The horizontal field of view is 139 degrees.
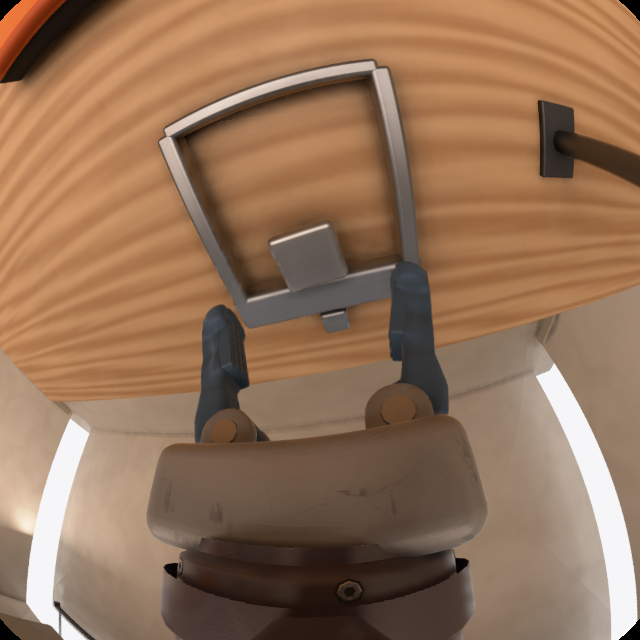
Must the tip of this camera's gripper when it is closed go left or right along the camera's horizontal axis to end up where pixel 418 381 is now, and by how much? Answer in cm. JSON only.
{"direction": "right", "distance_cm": 3.2}

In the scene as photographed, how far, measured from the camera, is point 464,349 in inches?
56.56

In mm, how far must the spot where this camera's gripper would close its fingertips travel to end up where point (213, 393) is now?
61

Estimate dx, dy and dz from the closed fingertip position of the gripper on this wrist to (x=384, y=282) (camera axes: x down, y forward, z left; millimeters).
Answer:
(-16, 50, -47)

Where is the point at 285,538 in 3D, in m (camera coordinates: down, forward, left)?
(0.037, 0.034, 0.006)

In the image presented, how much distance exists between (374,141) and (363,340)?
0.160 meters

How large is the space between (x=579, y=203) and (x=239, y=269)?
29.4cm

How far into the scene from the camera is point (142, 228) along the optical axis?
15.2 cm

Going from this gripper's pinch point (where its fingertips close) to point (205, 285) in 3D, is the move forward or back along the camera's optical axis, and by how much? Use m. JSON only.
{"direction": "forward", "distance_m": 0.065}

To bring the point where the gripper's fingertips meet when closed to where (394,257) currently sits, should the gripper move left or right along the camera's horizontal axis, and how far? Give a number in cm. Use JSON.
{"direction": "right", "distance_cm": 5.4}

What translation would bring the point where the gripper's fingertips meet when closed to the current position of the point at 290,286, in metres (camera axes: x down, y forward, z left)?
(-0.012, 0.042, 0.015)

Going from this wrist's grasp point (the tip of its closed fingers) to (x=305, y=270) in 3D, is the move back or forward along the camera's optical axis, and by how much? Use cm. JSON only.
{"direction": "forward", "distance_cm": 3.4}

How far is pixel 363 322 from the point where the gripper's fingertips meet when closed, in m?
0.103

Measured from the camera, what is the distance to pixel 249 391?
1.627 meters

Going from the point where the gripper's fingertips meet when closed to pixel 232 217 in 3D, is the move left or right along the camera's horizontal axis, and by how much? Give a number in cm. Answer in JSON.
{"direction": "left", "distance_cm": 5.2}

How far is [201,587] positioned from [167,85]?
0.205 metres

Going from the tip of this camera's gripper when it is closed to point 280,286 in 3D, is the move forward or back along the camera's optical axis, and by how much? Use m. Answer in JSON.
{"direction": "forward", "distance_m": 0.055}

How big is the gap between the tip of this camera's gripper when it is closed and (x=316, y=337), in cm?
10.7

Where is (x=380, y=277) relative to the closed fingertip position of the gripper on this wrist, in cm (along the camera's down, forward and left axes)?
(-1.9, 4.8, -4.4)

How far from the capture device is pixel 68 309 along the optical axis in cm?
19.3
